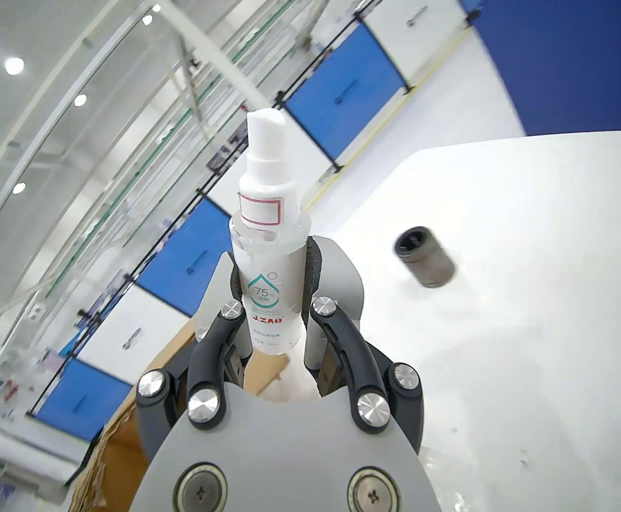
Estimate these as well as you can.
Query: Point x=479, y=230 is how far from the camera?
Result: 12.0 inches
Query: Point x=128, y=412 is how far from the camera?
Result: 15.7 inches
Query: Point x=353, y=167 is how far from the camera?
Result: 108.9 inches
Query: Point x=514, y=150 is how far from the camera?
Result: 13.3 inches
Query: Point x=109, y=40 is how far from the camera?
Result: 113.6 inches
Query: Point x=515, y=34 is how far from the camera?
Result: 17.2 inches
